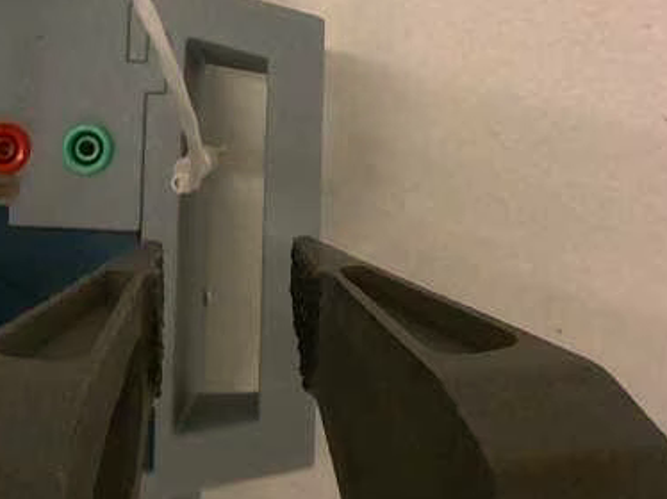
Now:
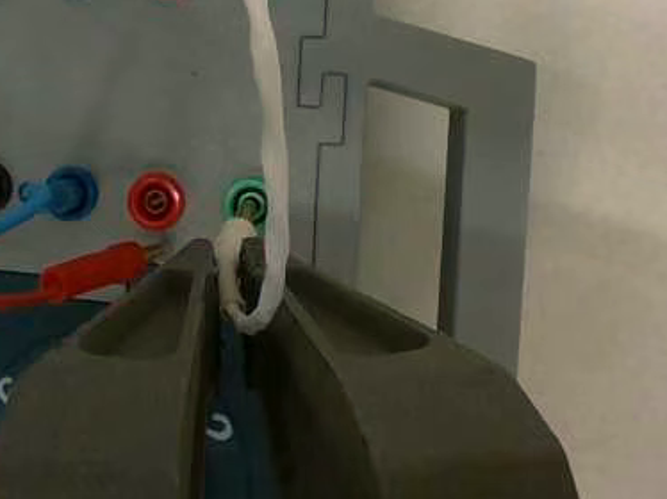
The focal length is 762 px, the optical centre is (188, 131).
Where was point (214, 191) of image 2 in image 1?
[55, 137]
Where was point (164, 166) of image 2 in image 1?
[12, 117]
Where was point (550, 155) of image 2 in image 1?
[381, 137]
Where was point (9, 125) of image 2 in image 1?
out of view
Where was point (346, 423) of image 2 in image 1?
on the gripper
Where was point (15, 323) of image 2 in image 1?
out of view
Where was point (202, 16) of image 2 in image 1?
out of view
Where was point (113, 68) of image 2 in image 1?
out of view
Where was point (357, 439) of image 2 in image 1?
on the gripper
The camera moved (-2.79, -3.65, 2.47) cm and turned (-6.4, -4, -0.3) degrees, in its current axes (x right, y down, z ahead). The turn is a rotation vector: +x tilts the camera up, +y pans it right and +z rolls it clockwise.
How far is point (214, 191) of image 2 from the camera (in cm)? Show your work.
In image 1: (55, 137)
Lens distortion: small
Corrected for the turn = (55, 137) rotated by (6.4, 4, 0.3) degrees = (109, 51)
Shift in y = 51 - 191 = -140 px
Pixels from centre = 51 - 131 = -80 px
Depth = (focal length * move down - pixels from centre * move ahead) / shift = (762 * (-3.65) - (-80) * 2.47) / (-140) = (-2781.3 - (-197.6)) / (-140) = -2583.7 / (-140) = 18.5 cm
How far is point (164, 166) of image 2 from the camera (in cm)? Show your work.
In image 1: (12, 117)
Lens distortion: small
Corrected for the turn = (12, 117) rotated by (6.4, 4, 0.3) degrees = (66, 31)
Shift in y = 31 - 166 = -135 px
Pixels from centre = 31 - 131 = -100 px
Depth = (focal length * move down - pixels from centre * move ahead) / shift = (762 * (-3.65) - (-100) * 2.47) / (-135) = (-2781.3 - (-247)) / (-135) = -2534.3 / (-135) = 18.8 cm
